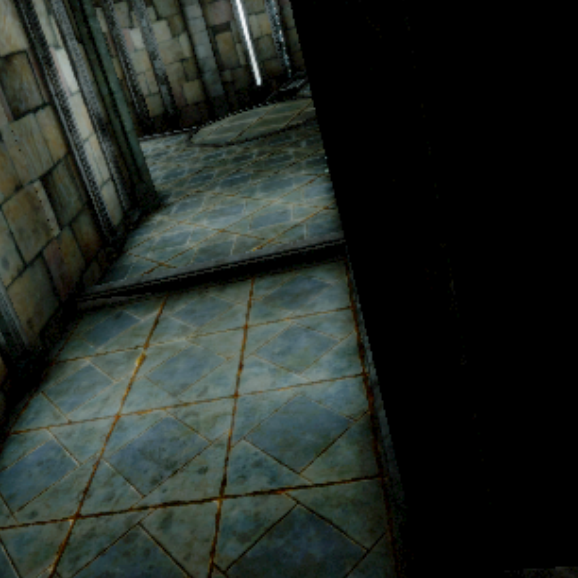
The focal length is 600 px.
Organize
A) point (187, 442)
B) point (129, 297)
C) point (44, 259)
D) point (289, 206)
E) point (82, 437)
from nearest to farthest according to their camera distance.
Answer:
1. point (187, 442)
2. point (82, 437)
3. point (44, 259)
4. point (129, 297)
5. point (289, 206)

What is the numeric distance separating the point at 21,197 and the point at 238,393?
9.92ft

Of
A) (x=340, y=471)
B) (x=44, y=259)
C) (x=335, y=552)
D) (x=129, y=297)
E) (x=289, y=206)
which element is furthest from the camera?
(x=289, y=206)

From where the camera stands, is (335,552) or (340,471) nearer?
(335,552)

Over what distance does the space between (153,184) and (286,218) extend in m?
3.96

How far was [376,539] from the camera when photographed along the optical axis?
10.7 ft

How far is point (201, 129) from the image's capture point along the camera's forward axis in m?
13.9

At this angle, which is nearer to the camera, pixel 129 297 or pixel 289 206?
pixel 129 297

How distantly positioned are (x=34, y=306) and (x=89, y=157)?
8.63ft

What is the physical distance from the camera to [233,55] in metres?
16.5

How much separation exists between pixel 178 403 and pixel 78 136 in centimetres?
414

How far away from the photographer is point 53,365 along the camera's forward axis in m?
5.56

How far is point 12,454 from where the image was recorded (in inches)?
178

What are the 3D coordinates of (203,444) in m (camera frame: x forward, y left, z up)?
(4.16, 0.59, -1.01)

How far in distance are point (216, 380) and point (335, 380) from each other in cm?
95

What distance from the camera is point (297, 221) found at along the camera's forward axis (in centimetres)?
725

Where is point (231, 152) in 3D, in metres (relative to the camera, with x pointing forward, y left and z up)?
(11.16, 1.11, 2.62)

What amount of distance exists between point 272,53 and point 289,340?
44.3 ft

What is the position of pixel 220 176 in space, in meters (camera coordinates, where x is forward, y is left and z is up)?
(9.85, 1.17, 1.90)

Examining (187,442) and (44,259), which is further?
(44,259)

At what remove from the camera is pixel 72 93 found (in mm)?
7284

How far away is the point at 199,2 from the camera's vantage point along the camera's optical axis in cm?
1570

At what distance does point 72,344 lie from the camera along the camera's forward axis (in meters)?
5.83
